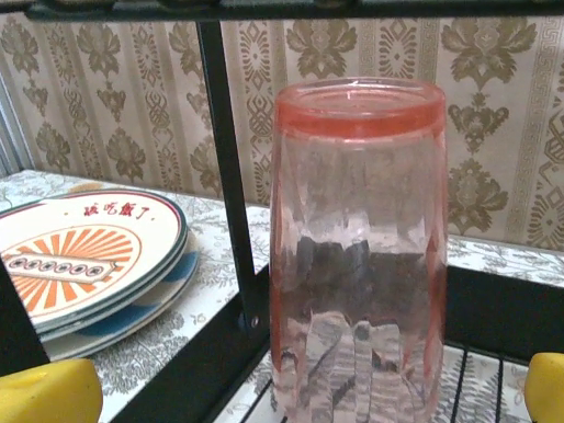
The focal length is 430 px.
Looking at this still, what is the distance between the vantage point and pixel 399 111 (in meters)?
0.132

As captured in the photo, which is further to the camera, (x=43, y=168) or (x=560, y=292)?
(x=43, y=168)

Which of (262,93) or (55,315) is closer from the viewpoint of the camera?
(55,315)

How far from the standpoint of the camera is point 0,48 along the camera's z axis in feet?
1.954

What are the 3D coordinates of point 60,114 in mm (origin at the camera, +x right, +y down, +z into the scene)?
(-301, -132, 600)

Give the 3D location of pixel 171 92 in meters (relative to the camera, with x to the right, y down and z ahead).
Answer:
(-0.125, -0.135, 0.495)

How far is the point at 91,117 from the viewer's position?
0.574 meters

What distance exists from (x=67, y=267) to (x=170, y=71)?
0.823 ft

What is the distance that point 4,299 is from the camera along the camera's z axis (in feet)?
0.335

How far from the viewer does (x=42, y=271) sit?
333 millimetres

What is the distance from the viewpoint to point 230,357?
0.674ft

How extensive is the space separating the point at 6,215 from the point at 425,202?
379 millimetres

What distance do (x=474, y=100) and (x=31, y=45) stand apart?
1.785ft

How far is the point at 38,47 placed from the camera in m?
0.561

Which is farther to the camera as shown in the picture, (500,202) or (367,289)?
(500,202)

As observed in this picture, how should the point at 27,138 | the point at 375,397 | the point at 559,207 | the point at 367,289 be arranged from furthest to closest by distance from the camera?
the point at 27,138, the point at 559,207, the point at 375,397, the point at 367,289

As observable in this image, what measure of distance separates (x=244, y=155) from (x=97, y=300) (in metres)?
0.252

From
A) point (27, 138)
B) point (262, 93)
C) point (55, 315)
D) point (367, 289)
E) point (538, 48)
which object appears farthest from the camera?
point (27, 138)

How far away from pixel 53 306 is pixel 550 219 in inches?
15.59

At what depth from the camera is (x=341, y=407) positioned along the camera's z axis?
0.188 m

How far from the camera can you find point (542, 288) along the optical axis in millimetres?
195

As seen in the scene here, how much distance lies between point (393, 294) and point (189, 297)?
0.200 metres

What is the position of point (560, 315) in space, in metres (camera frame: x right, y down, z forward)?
(0.133, 0.050, 0.196)
